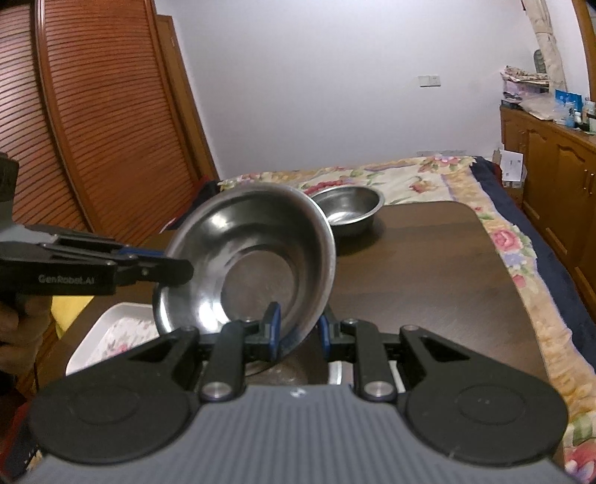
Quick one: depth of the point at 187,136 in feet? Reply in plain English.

Estimated at 4 feet.

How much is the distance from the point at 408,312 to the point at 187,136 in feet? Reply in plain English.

It comes to 5 feet.

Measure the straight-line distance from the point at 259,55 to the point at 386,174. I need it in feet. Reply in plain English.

Close to 5 feet.

